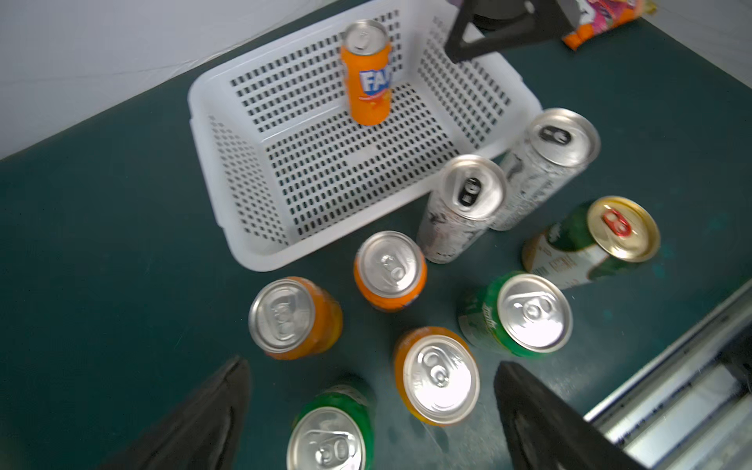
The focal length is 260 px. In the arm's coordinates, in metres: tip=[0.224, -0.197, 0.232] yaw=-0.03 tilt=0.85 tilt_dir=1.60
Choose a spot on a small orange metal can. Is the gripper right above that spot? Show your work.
Small orange metal can: pixel (390, 270)
Going straight down, the gripper lands at: (383, 352)
Offset right in the image ≈ 0.009 m
Offset up in the image ≈ 0.062 m
Image right, in the arm's axes = (cos(yaw), sin(yaw)) = (cos(-0.03), sin(-0.03)) = (1.000, -0.030)
Image up, in the arm's axes = (-sin(yaw), cos(yaw)) = (0.030, 1.000)
Move = offset right · image right + offset up · image up = 0.009 · (1.000, -0.030) + 0.062 · (0.030, 1.000) = (0.011, 0.062) m
New position = tip + move = (0.224, -0.197) + (0.011, 0.062) = (0.235, -0.135) m
Length of the move = √(0.011² + 0.062²) = 0.063 m
Lined up (within 0.02 m)? 0.063 ≥ 0.02, so no
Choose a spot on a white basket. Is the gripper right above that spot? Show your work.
White basket: pixel (304, 173)
Going straight down, the gripper lands at: (383, 352)
Offset right in the image ≈ -0.112 m
Offset up in the image ≈ 0.223 m
Image right, in the arm's axes = (cos(yaw), sin(yaw)) = (cos(-0.03), sin(-0.03)) = (1.000, -0.030)
Image up, in the arm's axes = (-sin(yaw), cos(yaw)) = (0.030, 1.000)
Move = offset right · image right + offset up · image up = -0.112 · (1.000, -0.030) + 0.223 · (0.030, 1.000) = (-0.105, 0.226) m
New position = tip + move = (0.224, -0.197) + (-0.105, 0.226) = (0.119, 0.029) m
Length of the move = √((-0.105)² + 0.226²) = 0.249 m
Lined up (within 0.02 m)? 0.249 ≥ 0.02, so no
